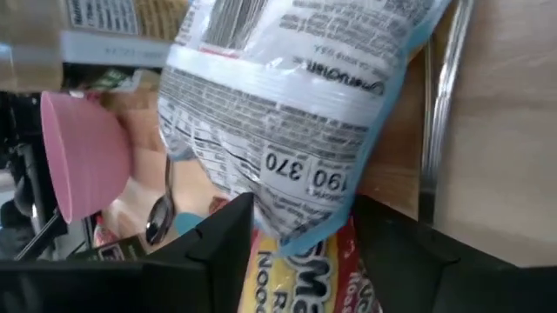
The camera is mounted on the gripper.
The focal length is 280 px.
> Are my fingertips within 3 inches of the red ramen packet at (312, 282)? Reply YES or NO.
YES
